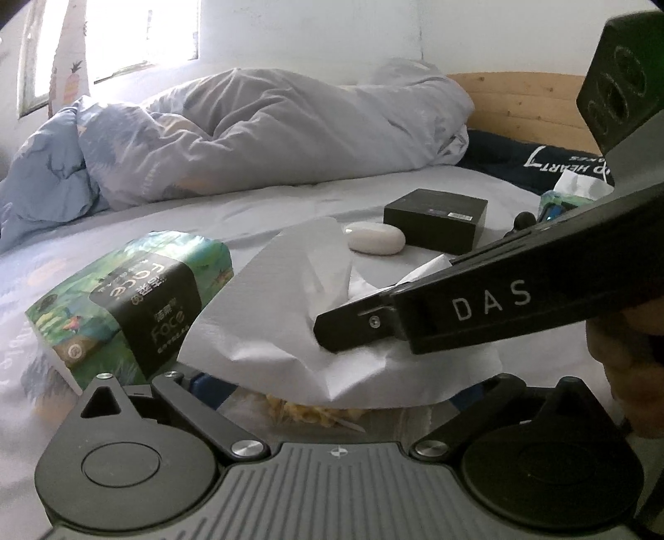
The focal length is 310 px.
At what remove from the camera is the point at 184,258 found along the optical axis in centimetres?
16.8

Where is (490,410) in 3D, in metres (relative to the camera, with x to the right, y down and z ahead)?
(0.040, 0.034, 0.072)

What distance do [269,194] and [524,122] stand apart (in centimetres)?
92.6

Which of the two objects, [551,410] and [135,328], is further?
[135,328]

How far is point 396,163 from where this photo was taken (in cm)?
67.0

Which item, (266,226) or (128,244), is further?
(266,226)

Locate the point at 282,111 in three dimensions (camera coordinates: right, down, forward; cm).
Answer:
(-11.5, -33.6, 52.3)

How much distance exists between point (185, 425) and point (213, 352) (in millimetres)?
35

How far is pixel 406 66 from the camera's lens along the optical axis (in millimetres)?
793

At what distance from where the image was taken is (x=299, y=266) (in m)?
0.138

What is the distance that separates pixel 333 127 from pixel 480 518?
643 millimetres

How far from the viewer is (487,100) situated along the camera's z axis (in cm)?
93.3

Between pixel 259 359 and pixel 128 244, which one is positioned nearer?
pixel 259 359

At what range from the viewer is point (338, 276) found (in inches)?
5.85

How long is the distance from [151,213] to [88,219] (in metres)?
0.226

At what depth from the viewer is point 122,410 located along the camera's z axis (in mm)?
61

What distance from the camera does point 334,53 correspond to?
40.21 inches

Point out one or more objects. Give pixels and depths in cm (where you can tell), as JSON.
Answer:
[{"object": "rumpled duvet", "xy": [270, 133], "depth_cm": 50.9}, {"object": "white oval case", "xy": [376, 243], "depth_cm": 28.3}, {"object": "black box", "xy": [436, 224], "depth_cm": 28.6}, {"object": "clear container", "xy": [316, 416]}, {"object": "green tissue pack", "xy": [125, 308], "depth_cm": 12.6}]
